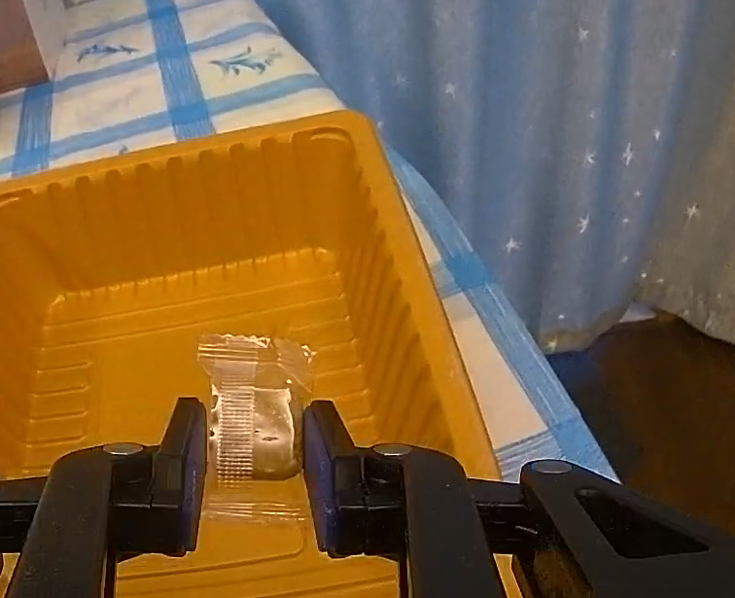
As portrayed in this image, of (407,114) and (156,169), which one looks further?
(407,114)

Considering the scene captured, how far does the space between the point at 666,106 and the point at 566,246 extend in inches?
10.54

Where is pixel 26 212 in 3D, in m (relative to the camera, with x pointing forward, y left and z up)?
(0.350, 0.177, 0.044)

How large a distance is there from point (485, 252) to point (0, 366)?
80.9cm

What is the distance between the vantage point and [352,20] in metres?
0.791

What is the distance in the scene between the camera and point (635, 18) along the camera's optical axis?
0.835m

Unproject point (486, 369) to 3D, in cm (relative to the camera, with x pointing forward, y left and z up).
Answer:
(32.6, -5.4, -3.2)

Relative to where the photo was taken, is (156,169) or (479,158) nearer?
(156,169)

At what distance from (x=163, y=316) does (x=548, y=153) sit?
727mm

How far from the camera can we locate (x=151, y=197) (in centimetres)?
36.2

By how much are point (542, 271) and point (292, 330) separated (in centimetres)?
82.5

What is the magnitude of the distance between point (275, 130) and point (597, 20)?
24.70 inches

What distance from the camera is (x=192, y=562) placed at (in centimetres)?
27.1

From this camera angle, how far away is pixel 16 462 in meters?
0.298

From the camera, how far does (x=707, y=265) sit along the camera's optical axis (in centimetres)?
117.8

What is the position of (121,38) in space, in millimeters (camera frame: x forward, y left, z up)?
(621, 225, 242)

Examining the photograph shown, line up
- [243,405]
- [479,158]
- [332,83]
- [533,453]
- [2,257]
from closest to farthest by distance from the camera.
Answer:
[243,405] → [533,453] → [2,257] → [332,83] → [479,158]

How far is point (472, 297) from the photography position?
0.358 metres

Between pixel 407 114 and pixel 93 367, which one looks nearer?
pixel 93 367

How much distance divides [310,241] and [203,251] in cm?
5.7

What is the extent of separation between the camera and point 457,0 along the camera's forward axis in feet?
2.453

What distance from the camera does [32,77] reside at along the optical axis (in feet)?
1.838

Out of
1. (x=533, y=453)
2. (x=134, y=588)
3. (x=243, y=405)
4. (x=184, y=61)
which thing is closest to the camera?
(x=243, y=405)
